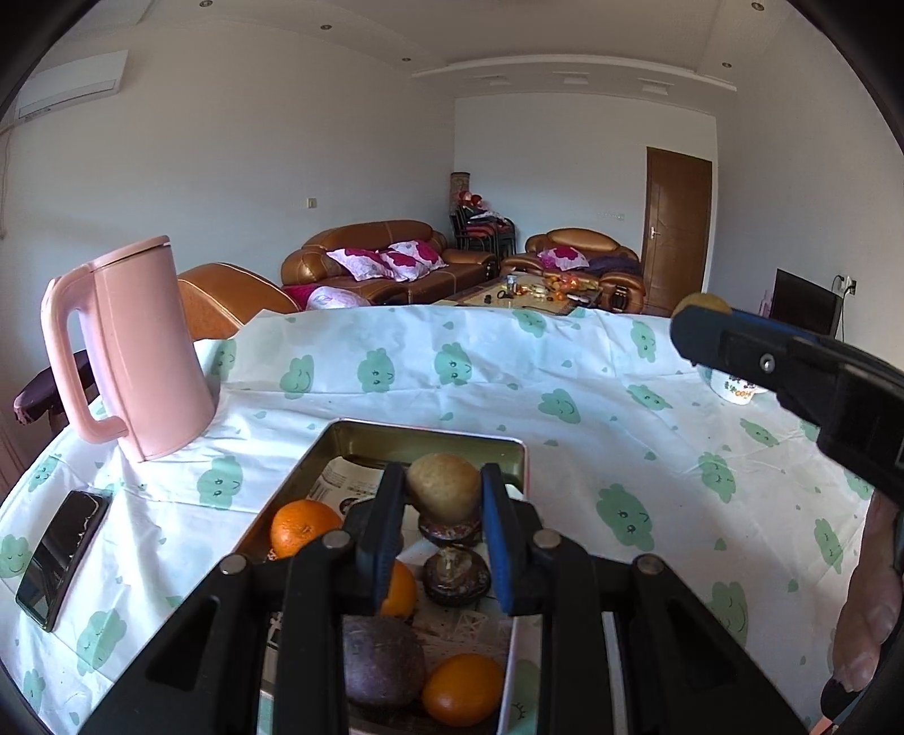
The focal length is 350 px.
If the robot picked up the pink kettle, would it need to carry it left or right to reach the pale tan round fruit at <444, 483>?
right

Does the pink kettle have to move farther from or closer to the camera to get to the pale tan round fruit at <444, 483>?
closer

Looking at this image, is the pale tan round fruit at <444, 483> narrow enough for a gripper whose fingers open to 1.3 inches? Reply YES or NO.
YES.

